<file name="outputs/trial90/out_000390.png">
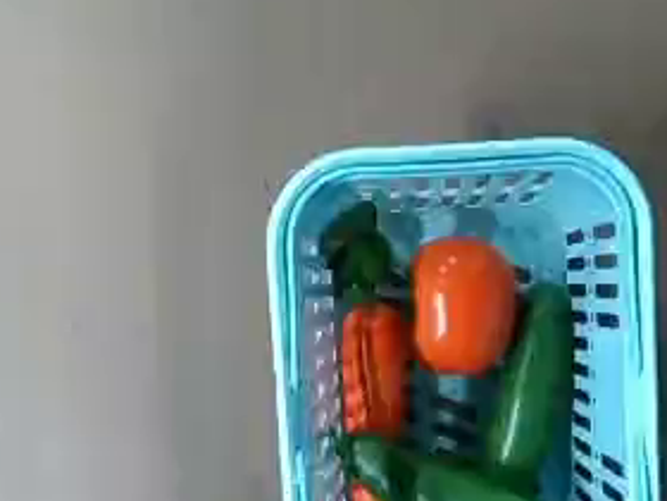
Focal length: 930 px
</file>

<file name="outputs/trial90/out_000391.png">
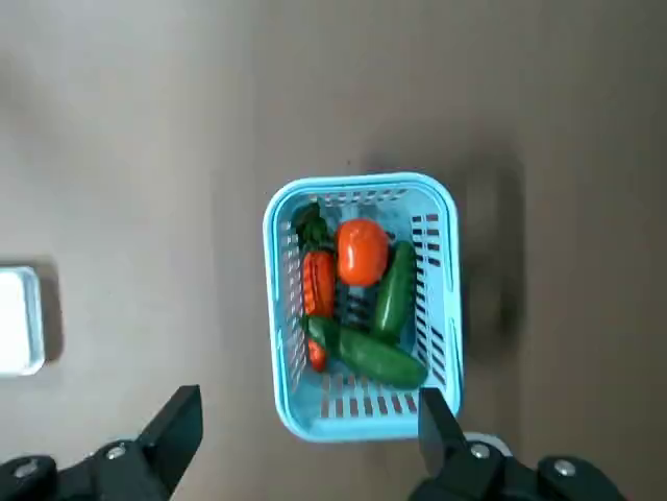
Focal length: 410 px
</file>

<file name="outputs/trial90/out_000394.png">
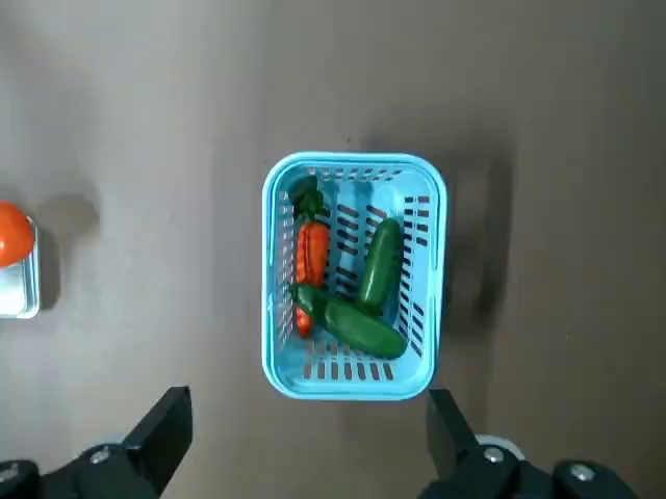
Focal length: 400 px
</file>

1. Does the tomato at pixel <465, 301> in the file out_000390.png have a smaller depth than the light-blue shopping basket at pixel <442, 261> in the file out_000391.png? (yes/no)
No
